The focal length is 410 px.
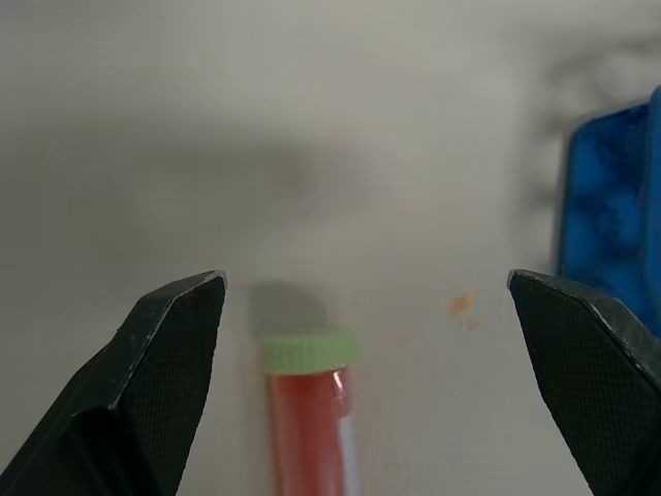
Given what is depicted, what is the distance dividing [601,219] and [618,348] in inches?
5.71

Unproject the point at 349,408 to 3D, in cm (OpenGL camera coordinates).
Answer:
(0.8, -6.1, -15.7)

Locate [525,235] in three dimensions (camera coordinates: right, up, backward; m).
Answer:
(0.093, 0.008, -0.192)

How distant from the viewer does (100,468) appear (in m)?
0.06

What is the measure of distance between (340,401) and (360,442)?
0.091ft

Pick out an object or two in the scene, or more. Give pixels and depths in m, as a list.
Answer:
- cap [311,350]: 0.141 m

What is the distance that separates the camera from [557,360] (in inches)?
3.14

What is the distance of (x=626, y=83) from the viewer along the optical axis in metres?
0.21

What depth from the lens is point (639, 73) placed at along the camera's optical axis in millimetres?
217

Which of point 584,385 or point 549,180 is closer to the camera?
point 584,385

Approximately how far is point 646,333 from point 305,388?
10.1 centimetres

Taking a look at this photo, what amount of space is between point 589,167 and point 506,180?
0.04 meters

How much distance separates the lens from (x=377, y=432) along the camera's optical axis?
6.28 inches

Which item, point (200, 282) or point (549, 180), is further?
point (549, 180)

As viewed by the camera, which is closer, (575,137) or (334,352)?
(334,352)

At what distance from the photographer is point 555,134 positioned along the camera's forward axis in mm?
201

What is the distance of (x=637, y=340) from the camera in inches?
2.49

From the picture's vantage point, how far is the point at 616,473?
0.210 ft
